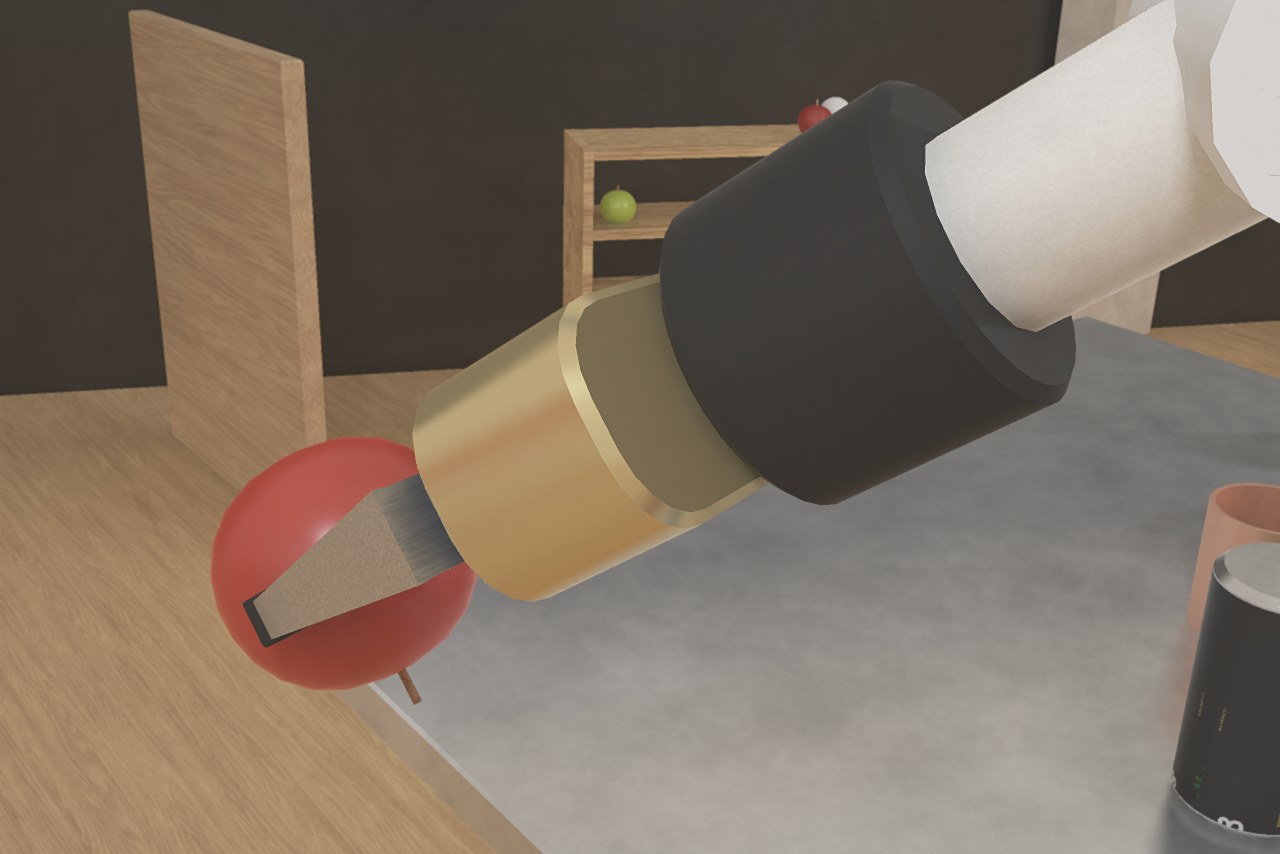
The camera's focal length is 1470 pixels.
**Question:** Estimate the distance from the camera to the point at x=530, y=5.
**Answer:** 3.16 meters

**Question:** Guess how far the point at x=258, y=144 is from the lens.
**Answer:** 2.36 meters

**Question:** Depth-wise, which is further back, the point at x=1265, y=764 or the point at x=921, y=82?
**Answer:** the point at x=921, y=82

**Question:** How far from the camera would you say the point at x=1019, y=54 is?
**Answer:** 3.47 meters

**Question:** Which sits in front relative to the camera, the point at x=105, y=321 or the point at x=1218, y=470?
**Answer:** the point at x=1218, y=470

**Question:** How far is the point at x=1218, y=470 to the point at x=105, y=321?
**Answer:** 2.68 meters

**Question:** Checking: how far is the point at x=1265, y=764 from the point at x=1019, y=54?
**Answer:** 3.06 meters

